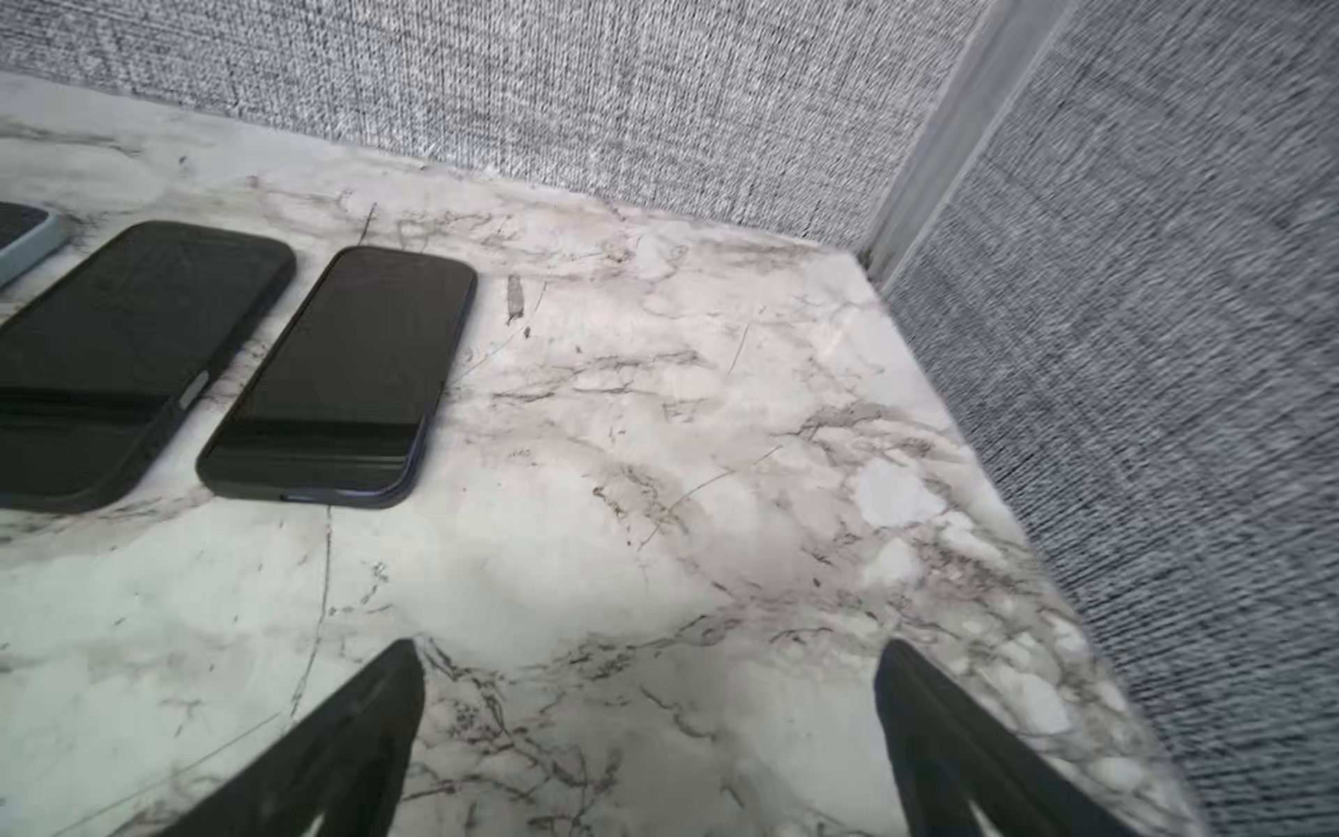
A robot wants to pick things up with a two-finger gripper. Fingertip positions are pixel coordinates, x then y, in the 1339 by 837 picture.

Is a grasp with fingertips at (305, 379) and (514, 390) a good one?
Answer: No

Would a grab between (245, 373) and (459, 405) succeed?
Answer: Yes

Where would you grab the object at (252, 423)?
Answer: [[266, 345], [470, 372]]

